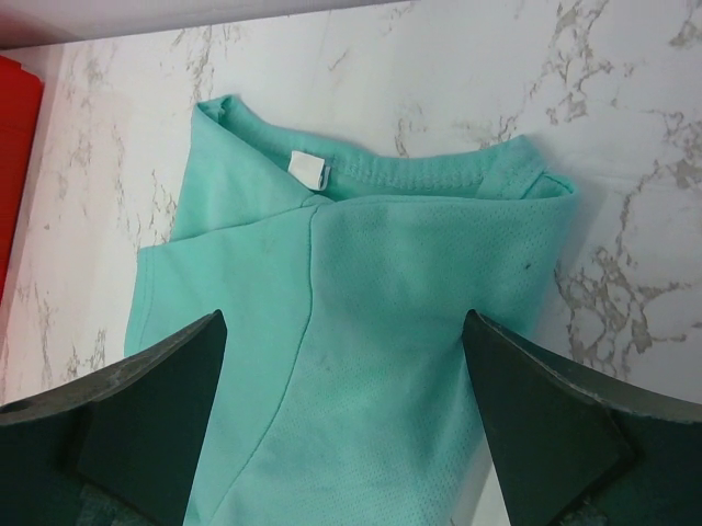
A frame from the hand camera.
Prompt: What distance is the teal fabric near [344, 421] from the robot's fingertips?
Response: 4.8 centimetres

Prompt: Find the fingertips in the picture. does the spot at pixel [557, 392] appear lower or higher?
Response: lower

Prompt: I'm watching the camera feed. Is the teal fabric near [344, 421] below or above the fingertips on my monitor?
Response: below

